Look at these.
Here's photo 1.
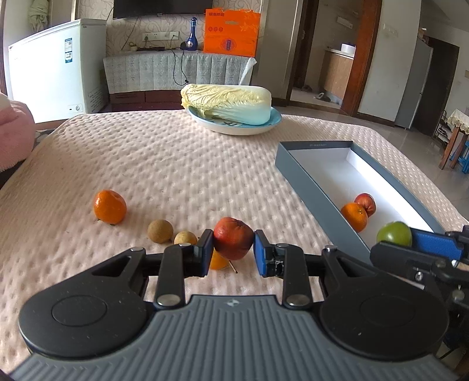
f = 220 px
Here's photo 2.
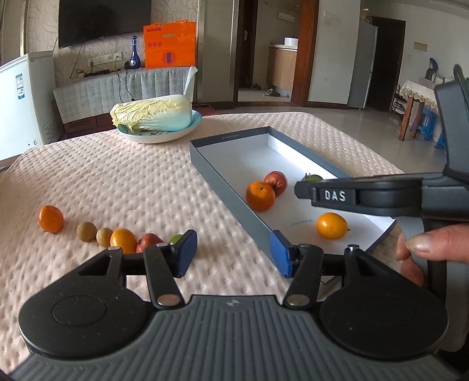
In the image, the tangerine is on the right.
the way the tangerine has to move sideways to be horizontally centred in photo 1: right.
